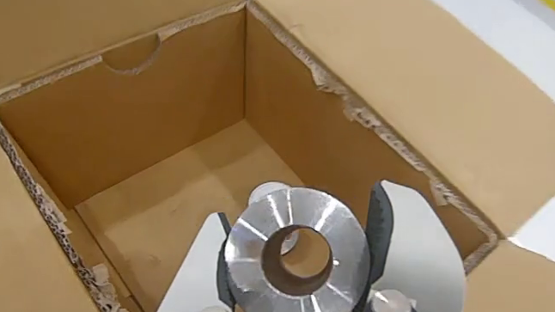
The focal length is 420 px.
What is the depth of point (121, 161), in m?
0.415
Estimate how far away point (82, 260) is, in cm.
24.9
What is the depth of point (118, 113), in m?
0.373
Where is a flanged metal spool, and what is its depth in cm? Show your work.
Position in the image: (282, 301)
Edges: (228, 274), (367, 247)
Apparent size = √((367 − 228)² + (274 − 247)²) = 142 px
Physical size ≈ 3.6 cm
Distance = focal length × physical size ÷ apparent size = 420 × 3.6 ÷ 142 = 10.6 cm
